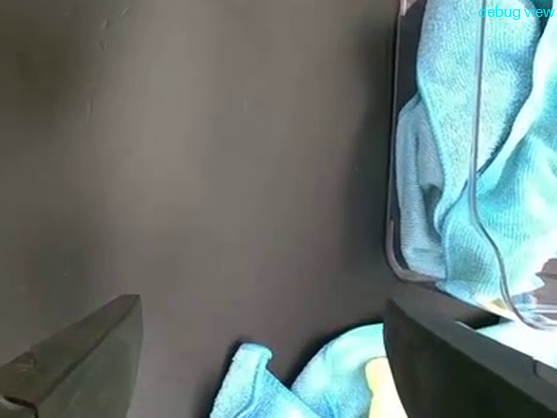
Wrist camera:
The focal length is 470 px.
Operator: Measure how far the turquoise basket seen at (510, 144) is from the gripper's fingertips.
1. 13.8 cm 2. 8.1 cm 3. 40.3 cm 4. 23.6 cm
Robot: 4
